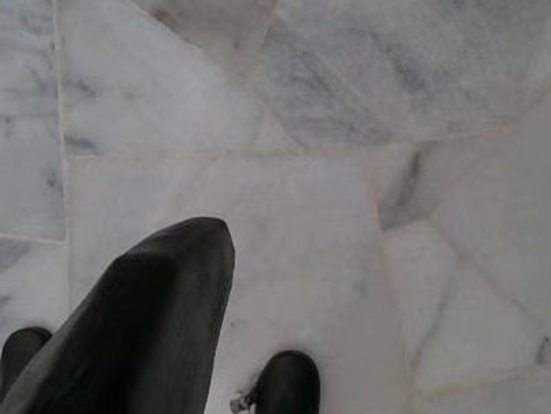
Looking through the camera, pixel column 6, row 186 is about 70.5 cm away.
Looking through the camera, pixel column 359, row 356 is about 63.4 cm away.
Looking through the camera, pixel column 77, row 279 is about 68.2 cm away.
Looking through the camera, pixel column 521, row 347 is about 61.4 cm away.
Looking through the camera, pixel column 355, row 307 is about 64.0 cm away.
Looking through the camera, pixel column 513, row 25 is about 64.9 cm away.
